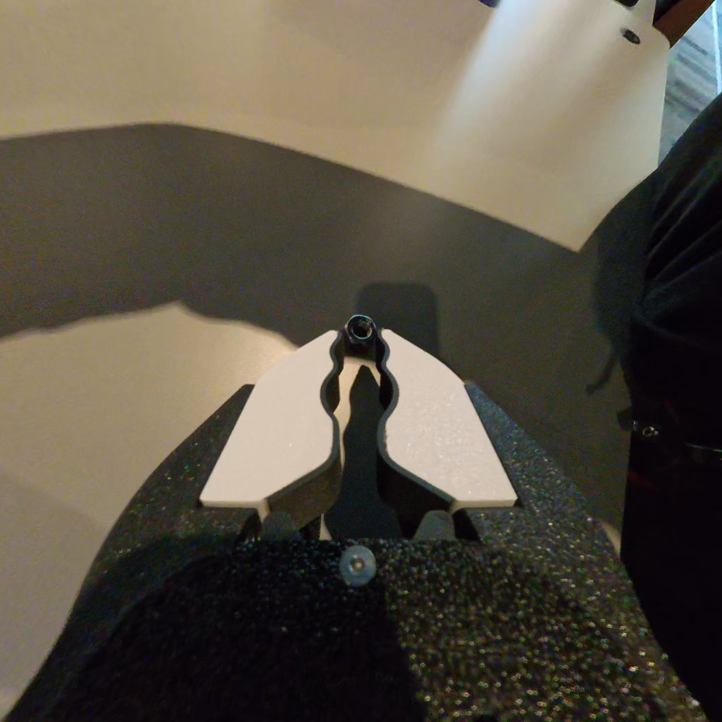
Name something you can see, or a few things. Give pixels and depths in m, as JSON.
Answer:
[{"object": "nut", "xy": [360, 332], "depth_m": 0.151}, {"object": "beige table", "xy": [117, 390], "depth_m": 0.133}]

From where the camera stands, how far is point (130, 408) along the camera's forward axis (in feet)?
0.433

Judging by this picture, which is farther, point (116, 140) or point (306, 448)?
point (116, 140)

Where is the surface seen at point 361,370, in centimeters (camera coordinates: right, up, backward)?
(0.0, -0.5, -16.4)

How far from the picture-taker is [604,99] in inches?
13.14

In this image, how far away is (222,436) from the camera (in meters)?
0.078

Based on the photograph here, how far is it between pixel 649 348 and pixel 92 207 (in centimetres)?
34.7

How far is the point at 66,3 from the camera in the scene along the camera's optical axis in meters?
0.196

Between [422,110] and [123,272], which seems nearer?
[123,272]

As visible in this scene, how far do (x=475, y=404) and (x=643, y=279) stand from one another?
0.265 m

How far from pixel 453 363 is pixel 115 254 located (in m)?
0.188

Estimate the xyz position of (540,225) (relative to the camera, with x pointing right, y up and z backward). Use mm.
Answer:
(142, 106, -238)

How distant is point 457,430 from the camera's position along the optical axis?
8.1cm

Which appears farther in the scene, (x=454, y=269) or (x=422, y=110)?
(x=422, y=110)

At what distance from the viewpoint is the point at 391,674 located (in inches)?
1.56

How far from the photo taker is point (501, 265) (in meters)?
0.214

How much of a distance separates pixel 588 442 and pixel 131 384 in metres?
0.248

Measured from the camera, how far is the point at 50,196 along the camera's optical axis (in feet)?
0.503
